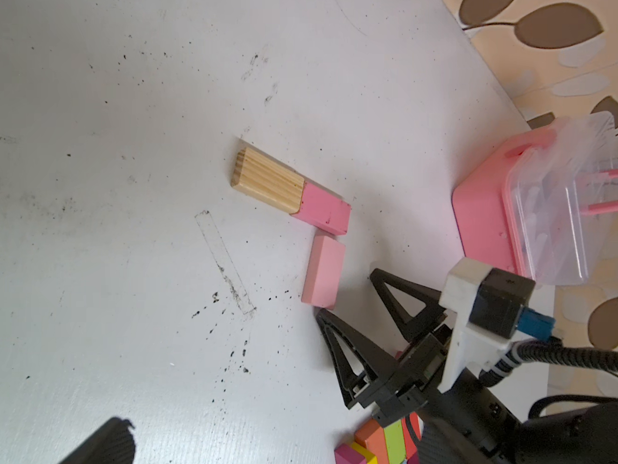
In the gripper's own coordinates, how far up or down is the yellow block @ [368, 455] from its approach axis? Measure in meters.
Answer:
The TCP, moving up or down in gripper coordinates to center on the yellow block @ [368, 455], needs to go 0.208 m down.
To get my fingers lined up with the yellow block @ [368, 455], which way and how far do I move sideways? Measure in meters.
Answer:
Roughly 0.088 m right for the yellow block @ [368, 455].
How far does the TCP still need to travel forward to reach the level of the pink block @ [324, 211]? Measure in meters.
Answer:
0.208 m more.
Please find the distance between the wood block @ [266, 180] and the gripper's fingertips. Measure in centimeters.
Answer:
18.8 cm in a straight line.
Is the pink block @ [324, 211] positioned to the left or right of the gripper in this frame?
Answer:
Right, I think.
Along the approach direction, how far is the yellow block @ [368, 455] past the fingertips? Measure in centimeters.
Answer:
12.6 cm ahead.
